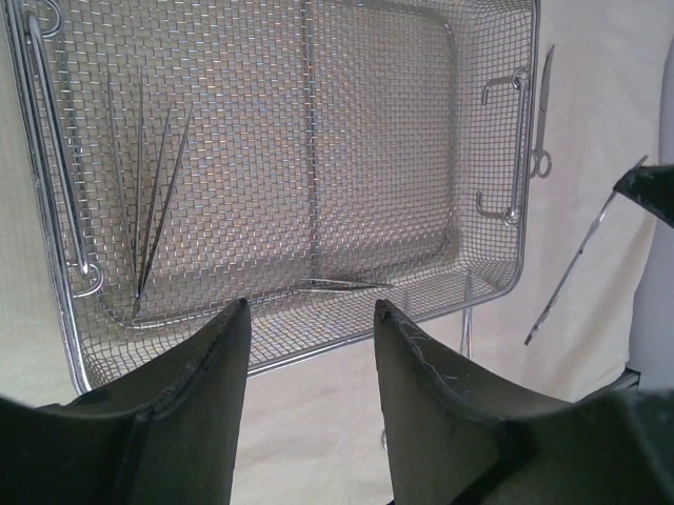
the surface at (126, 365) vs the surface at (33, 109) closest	the surface at (33, 109)
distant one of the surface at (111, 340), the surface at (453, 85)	the surface at (453, 85)
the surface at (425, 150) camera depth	40.0 cm
